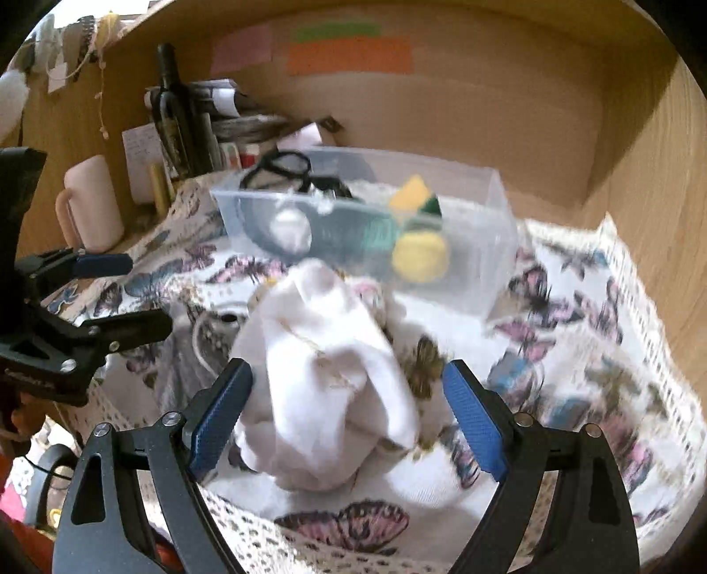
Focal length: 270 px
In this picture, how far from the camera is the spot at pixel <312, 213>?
7.6 inches
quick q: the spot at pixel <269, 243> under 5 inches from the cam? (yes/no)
no
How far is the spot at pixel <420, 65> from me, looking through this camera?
11.2 inches
